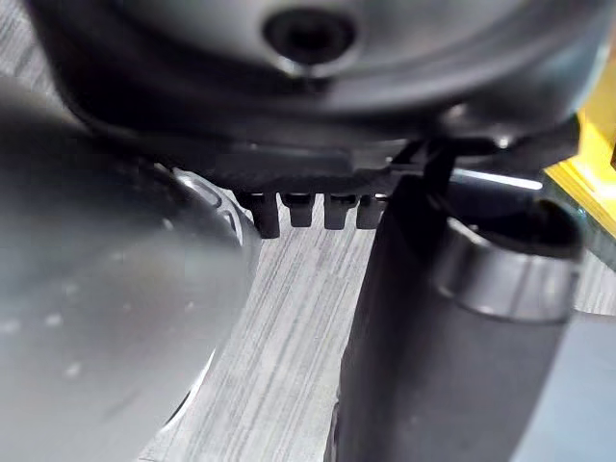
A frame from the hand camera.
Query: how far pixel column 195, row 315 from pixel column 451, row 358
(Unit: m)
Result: 0.066
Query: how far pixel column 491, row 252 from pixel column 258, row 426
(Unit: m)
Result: 0.736
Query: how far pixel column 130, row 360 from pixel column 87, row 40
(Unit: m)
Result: 0.061
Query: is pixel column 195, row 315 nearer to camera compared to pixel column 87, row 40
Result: No
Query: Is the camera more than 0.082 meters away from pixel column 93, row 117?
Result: No
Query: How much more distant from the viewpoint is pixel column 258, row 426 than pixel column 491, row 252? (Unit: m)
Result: 0.596
